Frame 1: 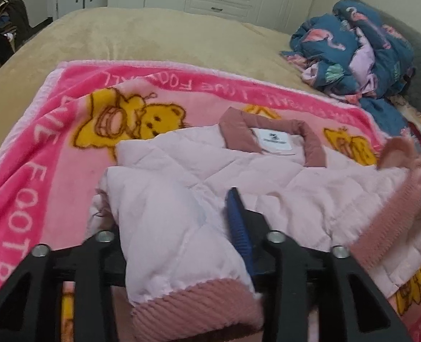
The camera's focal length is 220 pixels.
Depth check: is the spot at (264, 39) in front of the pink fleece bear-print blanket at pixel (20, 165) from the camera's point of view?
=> No
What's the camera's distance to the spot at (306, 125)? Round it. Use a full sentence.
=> The spot at (306, 125) lies at roughly 0.46 metres from the camera.
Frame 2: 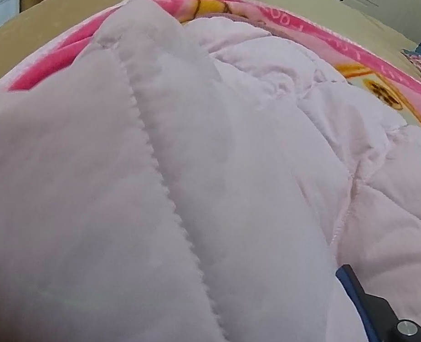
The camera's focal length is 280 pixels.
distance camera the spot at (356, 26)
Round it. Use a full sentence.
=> The depth of the spot at (356, 26) is 0.91 metres.
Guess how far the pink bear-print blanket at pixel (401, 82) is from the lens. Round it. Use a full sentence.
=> The pink bear-print blanket at pixel (401, 82) is at a depth of 0.53 metres.
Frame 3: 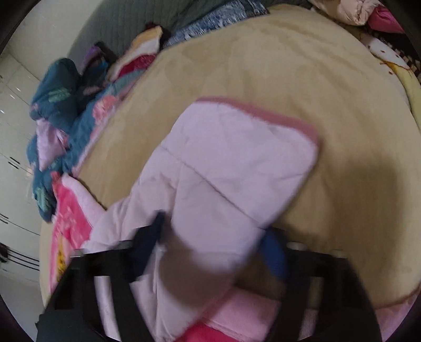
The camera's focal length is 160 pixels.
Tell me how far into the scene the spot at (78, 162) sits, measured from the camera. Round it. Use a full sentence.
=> The range from the camera to the spot at (78, 162) is 0.38 metres.
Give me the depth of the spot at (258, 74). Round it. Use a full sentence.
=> The distance from the camera to the spot at (258, 74) is 0.15 metres.
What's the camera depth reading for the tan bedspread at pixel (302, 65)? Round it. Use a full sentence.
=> In this image, the depth of the tan bedspread at pixel (302, 65) is roughly 0.13 metres.
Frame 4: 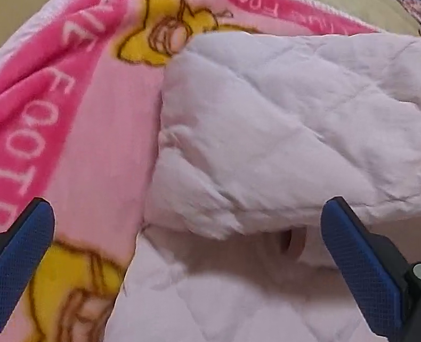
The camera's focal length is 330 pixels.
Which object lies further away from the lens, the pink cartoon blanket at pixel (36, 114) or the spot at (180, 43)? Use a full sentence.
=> Ranking the pink cartoon blanket at pixel (36, 114) and the spot at (180, 43) by depth, the farther comes out as the spot at (180, 43).
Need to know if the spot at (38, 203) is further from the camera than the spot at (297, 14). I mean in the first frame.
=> No
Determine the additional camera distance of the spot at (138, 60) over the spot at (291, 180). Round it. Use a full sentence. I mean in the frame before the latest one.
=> Subtracting the depth of the spot at (291, 180) from that of the spot at (138, 60) gives 0.37 metres.
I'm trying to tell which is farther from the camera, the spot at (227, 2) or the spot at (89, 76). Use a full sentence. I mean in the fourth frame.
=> Out of the spot at (227, 2) and the spot at (89, 76), the one further from the camera is the spot at (227, 2).
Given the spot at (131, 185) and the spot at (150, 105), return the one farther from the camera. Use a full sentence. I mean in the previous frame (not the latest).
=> Of the spot at (131, 185) and the spot at (150, 105), the one sitting further away is the spot at (150, 105).
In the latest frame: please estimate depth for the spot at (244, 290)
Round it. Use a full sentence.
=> Measured from the camera, the spot at (244, 290) is 0.24 metres away.
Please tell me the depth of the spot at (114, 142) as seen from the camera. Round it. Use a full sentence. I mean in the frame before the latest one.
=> The image puts the spot at (114, 142) at a depth of 0.28 metres.
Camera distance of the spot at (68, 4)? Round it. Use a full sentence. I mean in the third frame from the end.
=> The image puts the spot at (68, 4) at a depth of 0.48 metres.
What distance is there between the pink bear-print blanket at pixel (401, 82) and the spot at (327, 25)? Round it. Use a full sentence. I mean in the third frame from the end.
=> A straight line from the pink bear-print blanket at pixel (401, 82) to the spot at (327, 25) would be 0.34 metres long.
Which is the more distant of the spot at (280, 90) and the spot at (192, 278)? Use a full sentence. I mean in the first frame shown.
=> Comparing the spot at (280, 90) with the spot at (192, 278), the object at greater depth is the spot at (280, 90).
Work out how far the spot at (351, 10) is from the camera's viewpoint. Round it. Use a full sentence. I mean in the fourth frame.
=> The distance between the lens and the spot at (351, 10) is 0.69 metres.
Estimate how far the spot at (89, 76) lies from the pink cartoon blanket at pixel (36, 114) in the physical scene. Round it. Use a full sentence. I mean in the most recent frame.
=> A string stretched from the pink cartoon blanket at pixel (36, 114) to the spot at (89, 76) would measure 0.08 metres.
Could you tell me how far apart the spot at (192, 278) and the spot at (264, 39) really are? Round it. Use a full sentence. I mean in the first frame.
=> In the real scene, the spot at (192, 278) and the spot at (264, 39) are separated by 1.38 metres, point to point.
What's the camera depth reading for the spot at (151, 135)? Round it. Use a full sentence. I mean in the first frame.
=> The range from the camera to the spot at (151, 135) is 0.39 metres.
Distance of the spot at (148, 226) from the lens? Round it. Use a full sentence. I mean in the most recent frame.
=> Along the camera's viewing axis, the spot at (148, 226) is 0.26 metres out.
